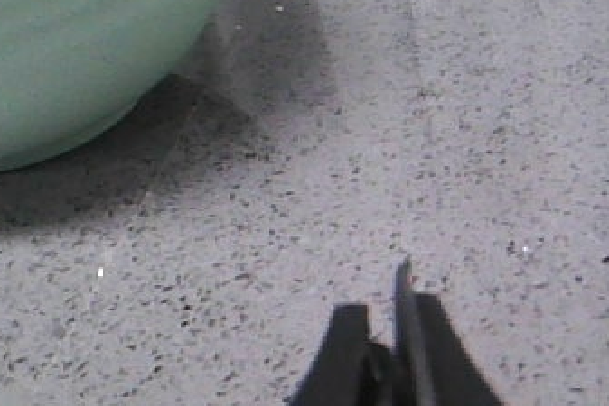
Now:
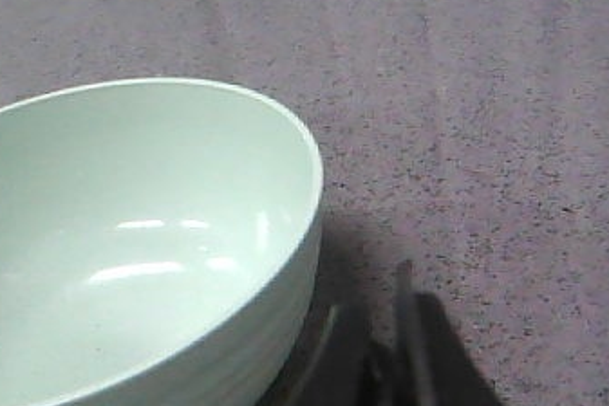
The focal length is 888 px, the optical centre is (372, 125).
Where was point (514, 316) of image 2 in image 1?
[470, 27]
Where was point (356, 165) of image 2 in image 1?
out of view
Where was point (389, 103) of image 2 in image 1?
out of view
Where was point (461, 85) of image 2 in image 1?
out of view
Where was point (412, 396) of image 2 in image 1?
on the gripper
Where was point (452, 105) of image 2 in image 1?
out of view
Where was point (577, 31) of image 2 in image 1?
out of view
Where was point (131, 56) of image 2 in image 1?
out of view
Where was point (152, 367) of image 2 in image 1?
out of view
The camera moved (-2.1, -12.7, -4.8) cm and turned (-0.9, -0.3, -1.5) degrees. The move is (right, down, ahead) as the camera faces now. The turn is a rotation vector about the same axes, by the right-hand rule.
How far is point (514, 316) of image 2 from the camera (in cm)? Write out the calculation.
Same point in image 1: (470, 27)
Lens distortion: small
Corrected for the turn = (470, 27) rotated by (0.9, 0.3, 1.5) degrees = (478, 15)
Disparity in y = 15 - 316 = -301 px
Pixels from centre = 15 - 125 = -110 px
Depth = (focal length * move down - pixels from centre * move ahead) / disparity = (888 * (-12.7) - (-110) * (-4.8)) / (-301) = (-11277.6 - 528) / (-301) = -11805.6 / (-301) = 39.2 cm
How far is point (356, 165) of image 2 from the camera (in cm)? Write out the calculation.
Same point in image 1: out of view, so can't triangulate
Depth by eye: about 50.9 cm
